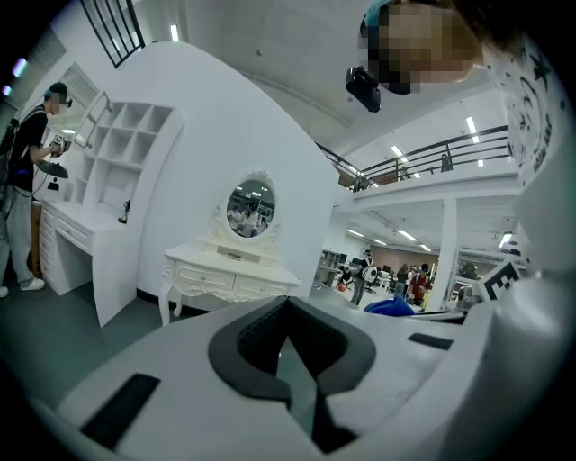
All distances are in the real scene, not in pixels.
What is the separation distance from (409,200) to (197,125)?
3549 millimetres

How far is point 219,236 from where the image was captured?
113.9 cm

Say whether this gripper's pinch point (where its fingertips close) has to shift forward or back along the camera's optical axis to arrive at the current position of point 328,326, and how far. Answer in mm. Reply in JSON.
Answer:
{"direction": "back", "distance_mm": 44}

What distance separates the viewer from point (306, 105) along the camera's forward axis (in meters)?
3.758

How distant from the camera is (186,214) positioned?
1.059 m

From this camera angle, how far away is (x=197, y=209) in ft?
3.569

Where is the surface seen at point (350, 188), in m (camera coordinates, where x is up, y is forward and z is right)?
(1.283, 3.833, 1.928)

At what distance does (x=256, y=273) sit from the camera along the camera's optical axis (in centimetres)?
92.6

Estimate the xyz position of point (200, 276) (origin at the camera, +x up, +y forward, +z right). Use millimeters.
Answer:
(-292, 749, -548)

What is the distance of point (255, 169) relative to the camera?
1230 mm

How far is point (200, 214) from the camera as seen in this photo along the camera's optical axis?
109.9 centimetres

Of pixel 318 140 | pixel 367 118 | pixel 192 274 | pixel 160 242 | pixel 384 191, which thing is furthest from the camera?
pixel 318 140

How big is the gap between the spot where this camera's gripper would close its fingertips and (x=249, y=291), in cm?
88.8

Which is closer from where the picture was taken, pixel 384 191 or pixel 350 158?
pixel 384 191

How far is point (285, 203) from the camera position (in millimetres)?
1351

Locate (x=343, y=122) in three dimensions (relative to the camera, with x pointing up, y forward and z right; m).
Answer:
(4.051, 4.061, 2.086)

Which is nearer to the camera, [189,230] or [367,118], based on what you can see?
[189,230]

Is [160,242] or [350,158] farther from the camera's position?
[350,158]

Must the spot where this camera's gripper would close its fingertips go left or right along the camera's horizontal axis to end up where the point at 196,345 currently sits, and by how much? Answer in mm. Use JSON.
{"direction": "left", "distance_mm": 49}

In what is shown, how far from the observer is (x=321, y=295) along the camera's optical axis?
3.117 meters

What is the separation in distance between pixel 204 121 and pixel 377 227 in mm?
5385

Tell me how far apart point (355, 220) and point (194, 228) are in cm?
468.3

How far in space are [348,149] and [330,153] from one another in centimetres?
179.6

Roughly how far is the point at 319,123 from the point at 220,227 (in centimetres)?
566.9

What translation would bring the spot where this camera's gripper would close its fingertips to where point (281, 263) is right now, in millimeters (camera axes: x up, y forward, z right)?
(-281, 1250, -69)

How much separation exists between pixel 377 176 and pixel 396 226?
6.821ft

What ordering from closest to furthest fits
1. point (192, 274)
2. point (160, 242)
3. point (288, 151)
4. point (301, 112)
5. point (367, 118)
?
1. point (192, 274)
2. point (160, 242)
3. point (288, 151)
4. point (367, 118)
5. point (301, 112)
